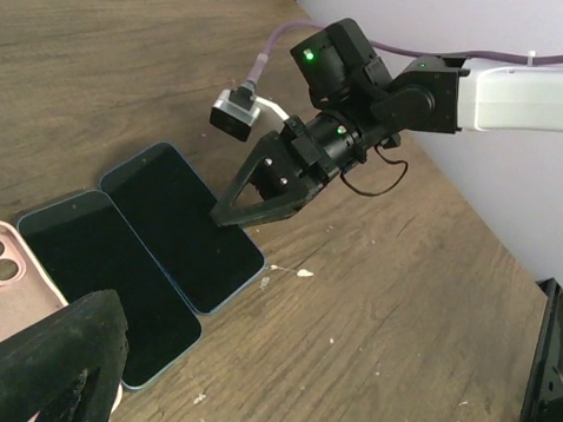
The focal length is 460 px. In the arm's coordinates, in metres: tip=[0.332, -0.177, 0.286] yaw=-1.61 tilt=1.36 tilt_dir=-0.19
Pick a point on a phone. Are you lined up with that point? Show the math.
Phone: at (210, 259)
Spot straight below the gripper: below the picture
Error right in the picture ≈ 0.052 m
Error up in the picture ≈ 0.196 m
Picture right, in the arm's axes = (cos(yaw), sin(yaw)) = (cos(-1.61), sin(-1.61)) = (-0.039, -0.999)
Picture up, in the arm's axes = (-sin(yaw), cos(yaw)) = (0.999, -0.039)
Move = error right × picture right + error up × picture up = 0.052 × (-0.039, -0.999) + 0.196 × (0.999, -0.039) = (0.194, -0.060) m
Target = tip + move = (0.332, -0.177) + (0.194, -0.060) = (0.526, -0.237) m
Distance to move = √(0.194² + (-0.060)²) = 0.203 m
Lined up (within 0.02 m)? 0.203 ≥ 0.02, so no
